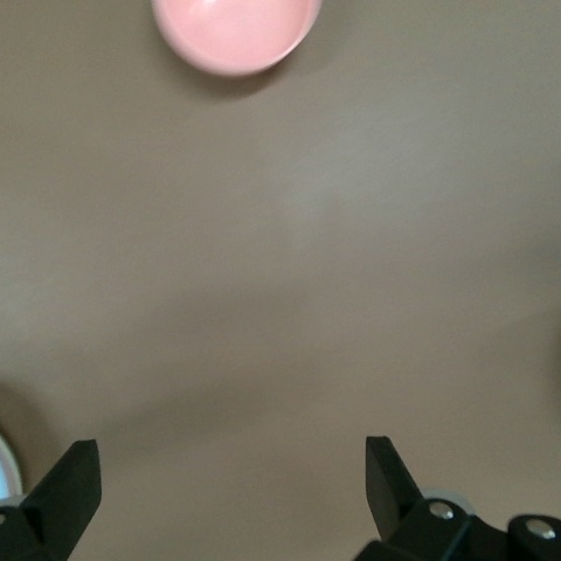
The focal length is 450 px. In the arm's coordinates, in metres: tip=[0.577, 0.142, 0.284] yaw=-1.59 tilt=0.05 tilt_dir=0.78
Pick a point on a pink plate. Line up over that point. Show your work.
Pink plate: at (230, 37)
Where the gripper would land: (260, 319)
Gap right in the image ~ -0.024 m
Gap up in the image ~ 0.264 m
Image right, in the arm's axes = (cos(yaw), sin(yaw)) = (cos(-1.59), sin(-1.59)) = (-0.019, -1.000)
Image up, in the arm's axes = (-sin(yaw), cos(yaw)) = (1.000, -0.019)
Move = gap right * image right + gap up * image up = -0.024 * (-0.019, -1.000) + 0.264 * (1.000, -0.019) = (0.264, 0.019) m
New position = tip + move = (0.577, 0.142) + (0.264, 0.019) = (0.841, 0.161) m
Distance to move = sqrt(0.264**2 + 0.019**2) = 0.265 m
Lined up before the move (within 0.02 m)? 0.265 >= 0.02, so no
